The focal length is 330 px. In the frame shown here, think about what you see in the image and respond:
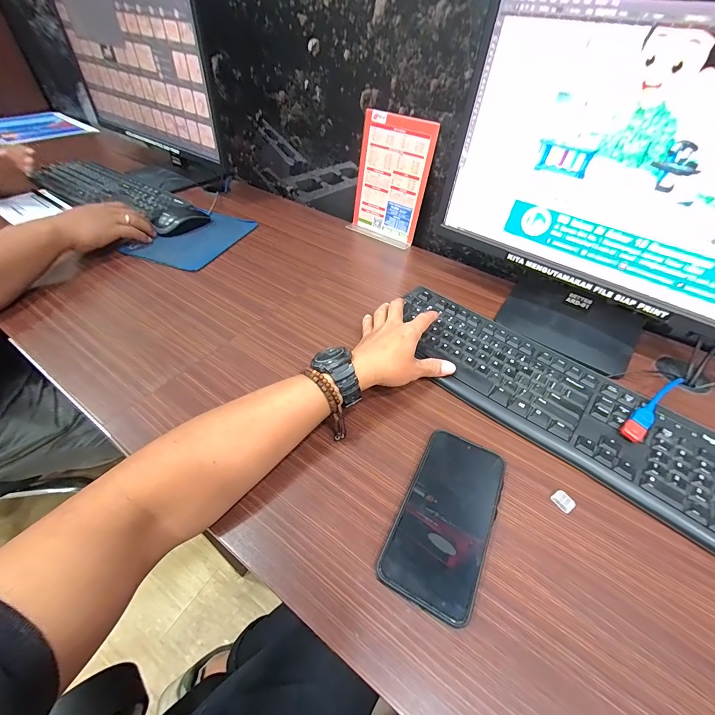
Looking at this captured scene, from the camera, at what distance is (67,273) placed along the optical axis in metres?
0.567

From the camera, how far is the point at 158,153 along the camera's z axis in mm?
1096

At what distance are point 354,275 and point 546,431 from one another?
40.8 centimetres

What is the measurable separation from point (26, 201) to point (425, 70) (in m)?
0.875

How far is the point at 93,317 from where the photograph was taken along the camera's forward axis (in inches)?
18.54

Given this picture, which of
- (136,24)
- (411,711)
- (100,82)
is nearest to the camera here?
(411,711)

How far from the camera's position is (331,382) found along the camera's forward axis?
0.326 m

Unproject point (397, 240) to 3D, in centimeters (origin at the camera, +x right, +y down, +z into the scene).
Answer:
(8.5, -25.1, 70.1)

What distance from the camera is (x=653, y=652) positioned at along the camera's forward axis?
0.256 meters

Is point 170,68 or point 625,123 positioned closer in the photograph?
point 625,123

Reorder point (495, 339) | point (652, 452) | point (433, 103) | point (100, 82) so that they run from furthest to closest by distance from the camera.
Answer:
1. point (100, 82)
2. point (433, 103)
3. point (495, 339)
4. point (652, 452)

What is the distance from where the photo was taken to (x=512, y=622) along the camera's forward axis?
0.261 metres

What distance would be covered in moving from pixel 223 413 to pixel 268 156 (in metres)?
0.770

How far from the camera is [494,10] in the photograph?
0.378m

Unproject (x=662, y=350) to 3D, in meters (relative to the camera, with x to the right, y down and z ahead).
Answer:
(0.464, -0.010, 0.498)

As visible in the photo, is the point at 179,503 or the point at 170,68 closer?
the point at 179,503

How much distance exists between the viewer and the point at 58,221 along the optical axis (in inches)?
20.17

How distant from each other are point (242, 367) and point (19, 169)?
798 mm

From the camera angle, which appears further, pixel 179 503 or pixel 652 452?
pixel 652 452

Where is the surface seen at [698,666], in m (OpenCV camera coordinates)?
(0.261, 0.236, 0.251)

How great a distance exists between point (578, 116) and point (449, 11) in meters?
0.269

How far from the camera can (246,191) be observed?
861mm

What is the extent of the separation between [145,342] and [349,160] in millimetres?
552
